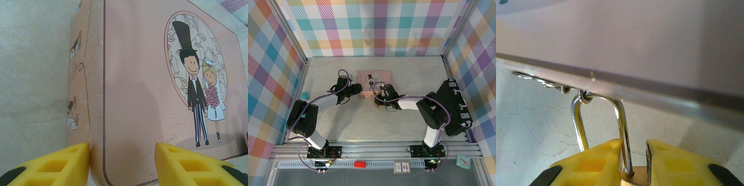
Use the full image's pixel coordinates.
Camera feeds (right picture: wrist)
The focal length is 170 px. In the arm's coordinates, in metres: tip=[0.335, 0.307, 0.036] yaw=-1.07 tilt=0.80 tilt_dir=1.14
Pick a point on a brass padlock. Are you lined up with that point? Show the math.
Brass padlock: pixel (635, 179)
Where the gripper would land if lowered straight down: (652, 140)
Error right in the picture ~ 0.001 m
Error up in the picture ~ -0.017 m
Picture right, in the arm's axes = (cos(yaw), sin(yaw)) = (cos(-1.07), sin(-1.07)) = (0.480, -0.877)
Picture up, in the arm's axes = (-sin(yaw), cos(yaw)) = (0.877, 0.480)
Move = error right * picture right + error up * picture up = 0.001 * (0.480, -0.877) + (-0.017) * (0.877, 0.480) = (-0.014, -0.009) m
Goal = tip + move = (0.335, 0.307) + (-0.014, -0.009) = (0.321, 0.298) m
Length of the move = sqrt((-0.014)**2 + (-0.009)**2) = 0.017 m
Lined up (within 0.02 m)? 0.017 < 0.02, so yes
